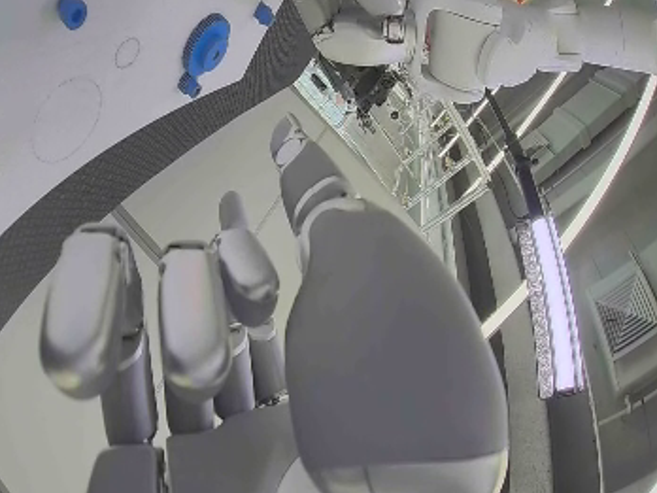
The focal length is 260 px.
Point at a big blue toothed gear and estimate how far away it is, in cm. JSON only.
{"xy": [206, 46], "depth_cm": 22.4}
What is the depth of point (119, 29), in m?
0.130
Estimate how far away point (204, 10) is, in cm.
19.7
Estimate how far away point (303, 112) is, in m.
1.284
